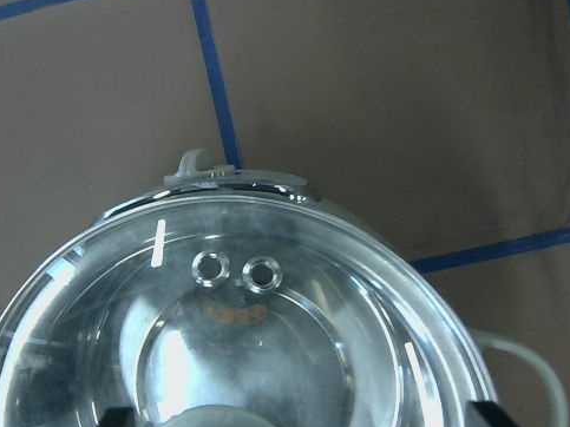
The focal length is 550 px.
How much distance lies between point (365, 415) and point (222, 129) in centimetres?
20.4

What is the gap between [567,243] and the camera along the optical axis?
1.217 feet

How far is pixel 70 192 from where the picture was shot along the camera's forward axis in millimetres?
379

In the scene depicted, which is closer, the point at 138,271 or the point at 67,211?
the point at 138,271

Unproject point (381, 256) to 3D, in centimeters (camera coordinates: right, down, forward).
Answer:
(4.3, 1.9, 24.3)

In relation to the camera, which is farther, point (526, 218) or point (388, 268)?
point (526, 218)

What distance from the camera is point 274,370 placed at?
0.990 ft

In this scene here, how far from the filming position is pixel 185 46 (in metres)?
0.372

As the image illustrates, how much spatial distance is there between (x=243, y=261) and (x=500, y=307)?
0.633 ft

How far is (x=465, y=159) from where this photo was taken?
0.370 meters

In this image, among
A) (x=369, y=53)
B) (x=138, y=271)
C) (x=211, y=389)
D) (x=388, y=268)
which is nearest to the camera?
(x=388, y=268)

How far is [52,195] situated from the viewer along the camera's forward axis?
380mm

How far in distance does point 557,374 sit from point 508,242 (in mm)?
95

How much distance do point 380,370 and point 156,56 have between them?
0.251 m

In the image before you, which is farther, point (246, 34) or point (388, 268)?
point (246, 34)

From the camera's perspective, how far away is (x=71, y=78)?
0.376m

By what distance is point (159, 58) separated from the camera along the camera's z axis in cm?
37.3

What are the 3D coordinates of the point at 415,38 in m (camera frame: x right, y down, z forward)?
(0.087, -0.117, 0.368)

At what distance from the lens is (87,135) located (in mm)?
377

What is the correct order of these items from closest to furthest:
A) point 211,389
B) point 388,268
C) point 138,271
point 388,268, point 138,271, point 211,389

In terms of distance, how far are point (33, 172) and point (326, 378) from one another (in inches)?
9.71

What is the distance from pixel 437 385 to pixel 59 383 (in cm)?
18.9

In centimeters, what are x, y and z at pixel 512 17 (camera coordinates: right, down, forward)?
(15.0, -13.0, 36.6)
